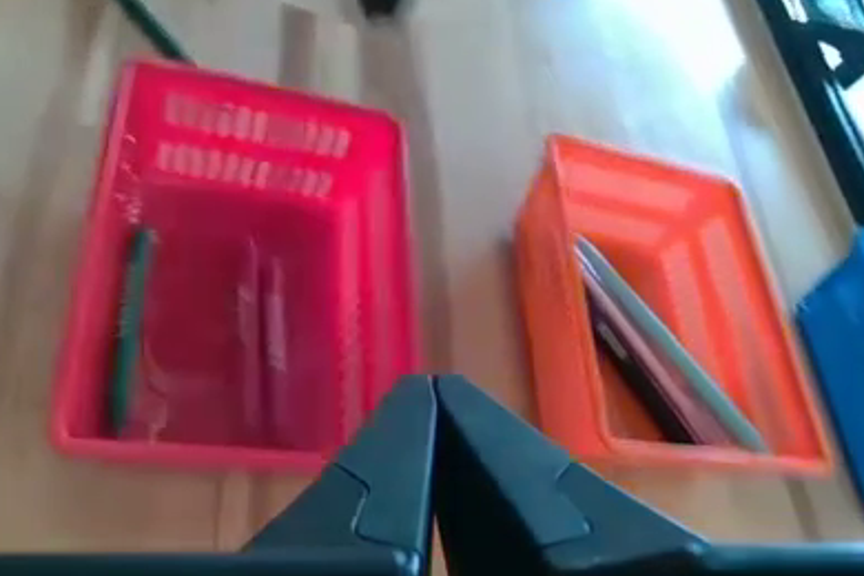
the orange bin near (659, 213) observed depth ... 14.6in
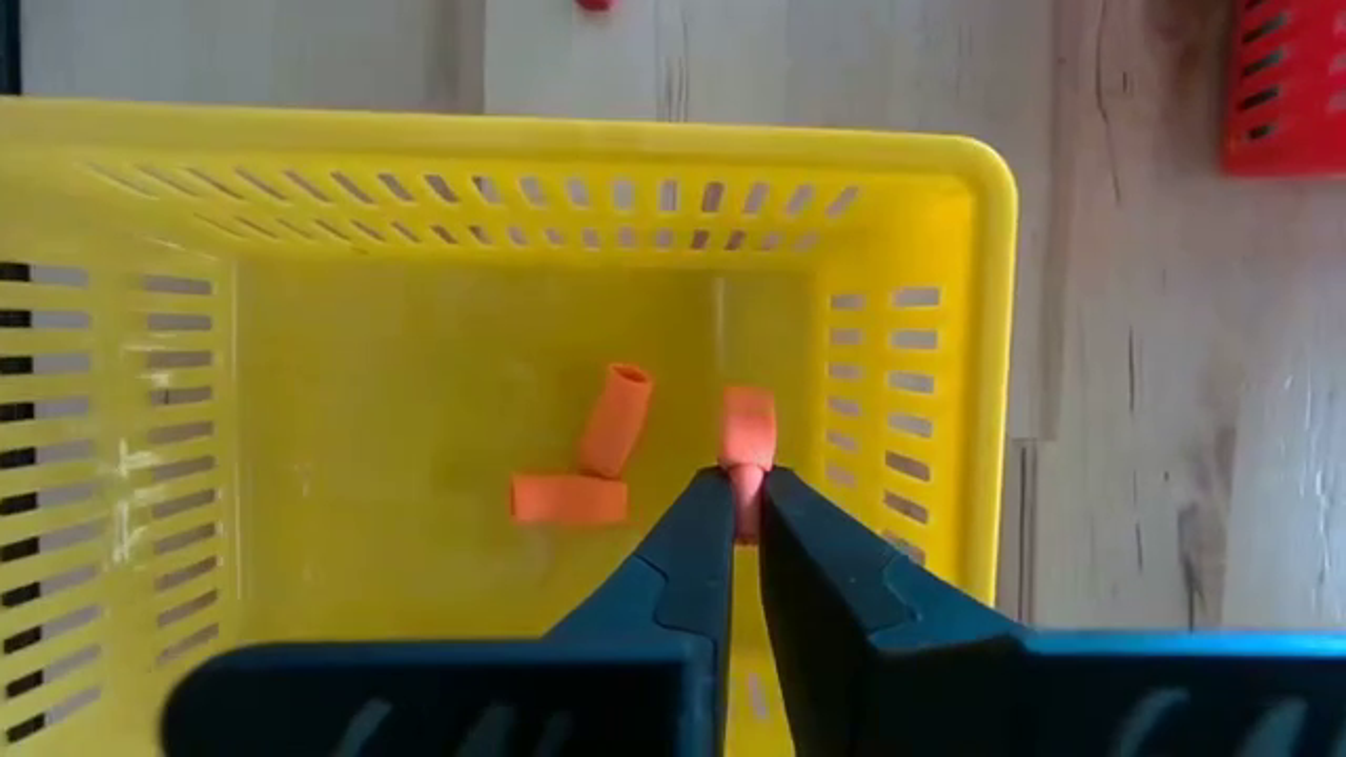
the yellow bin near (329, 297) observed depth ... 5.6in
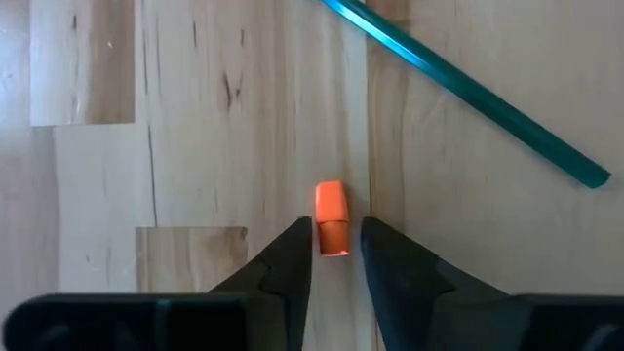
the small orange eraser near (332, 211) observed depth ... 3.9in
